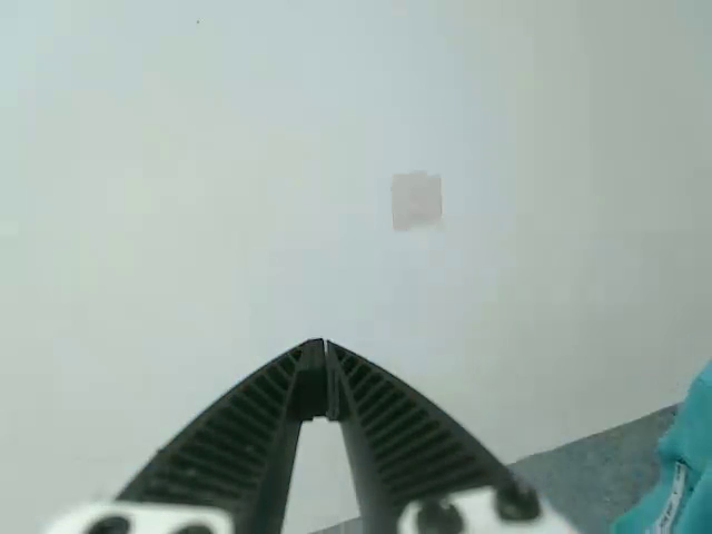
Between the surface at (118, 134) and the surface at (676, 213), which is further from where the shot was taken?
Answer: The surface at (676, 213)
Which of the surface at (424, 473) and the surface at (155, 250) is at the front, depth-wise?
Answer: The surface at (424, 473)
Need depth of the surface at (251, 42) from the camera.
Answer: 450 millimeters
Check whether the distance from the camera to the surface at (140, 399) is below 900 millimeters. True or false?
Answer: True
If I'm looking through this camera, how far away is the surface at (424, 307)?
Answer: 558 millimeters
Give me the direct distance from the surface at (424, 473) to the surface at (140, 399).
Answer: 484 millimeters
